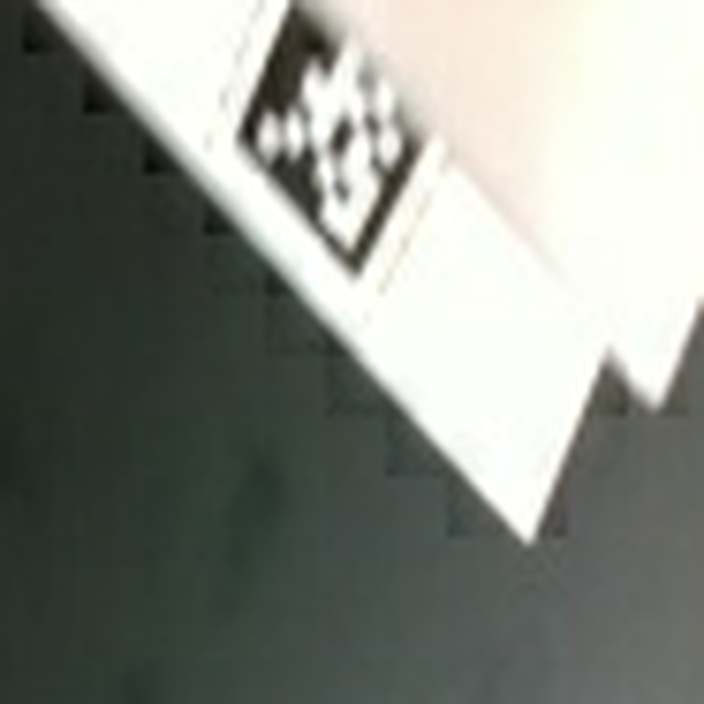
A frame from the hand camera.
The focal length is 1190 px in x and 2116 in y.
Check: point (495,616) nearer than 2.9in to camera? No.
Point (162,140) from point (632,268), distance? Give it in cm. 7.7cm or so.
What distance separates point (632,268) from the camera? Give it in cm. Looks like 11.6cm.
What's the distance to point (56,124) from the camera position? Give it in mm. The depth is 168mm.
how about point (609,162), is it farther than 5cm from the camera Yes.
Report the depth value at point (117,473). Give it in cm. Its depth is about 17.3cm.
